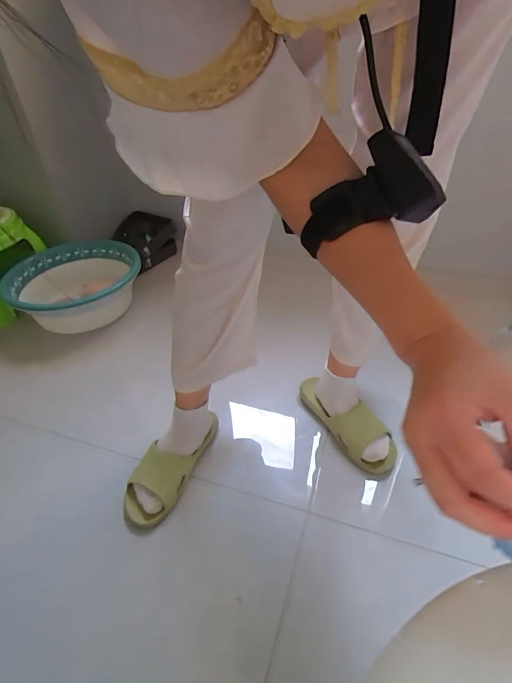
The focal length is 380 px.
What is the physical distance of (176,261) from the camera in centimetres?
140.1

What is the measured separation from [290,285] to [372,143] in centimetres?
65.5

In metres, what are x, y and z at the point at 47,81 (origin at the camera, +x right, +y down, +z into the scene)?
(-0.658, -0.819, 1.212)

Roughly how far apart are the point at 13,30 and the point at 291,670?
5.141 feet

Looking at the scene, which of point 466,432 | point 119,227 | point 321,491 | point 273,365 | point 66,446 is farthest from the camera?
point 119,227

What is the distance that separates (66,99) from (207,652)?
5.164 feet

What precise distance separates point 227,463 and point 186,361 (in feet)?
0.782

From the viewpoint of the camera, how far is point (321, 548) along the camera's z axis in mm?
610

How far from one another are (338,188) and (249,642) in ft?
1.988

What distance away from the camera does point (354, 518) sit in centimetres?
63.9

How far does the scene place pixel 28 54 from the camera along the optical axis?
109.8cm

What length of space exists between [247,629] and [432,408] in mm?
513

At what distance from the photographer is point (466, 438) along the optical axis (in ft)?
0.674

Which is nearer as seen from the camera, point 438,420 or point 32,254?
point 438,420

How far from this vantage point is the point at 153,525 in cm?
64.4

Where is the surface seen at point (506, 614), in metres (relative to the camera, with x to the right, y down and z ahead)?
(0.135, 0.148, 0.202)

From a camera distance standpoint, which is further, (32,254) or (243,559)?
(32,254)

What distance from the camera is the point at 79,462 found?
3.487 ft

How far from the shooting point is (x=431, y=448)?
21.5 cm

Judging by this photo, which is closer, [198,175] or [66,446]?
[198,175]

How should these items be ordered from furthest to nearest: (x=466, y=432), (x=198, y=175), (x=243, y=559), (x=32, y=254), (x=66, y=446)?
(x=32, y=254), (x=66, y=446), (x=243, y=559), (x=198, y=175), (x=466, y=432)

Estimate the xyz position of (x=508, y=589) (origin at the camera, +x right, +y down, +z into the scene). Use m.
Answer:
(0.142, 0.139, 0.211)

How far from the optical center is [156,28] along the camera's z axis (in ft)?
0.719
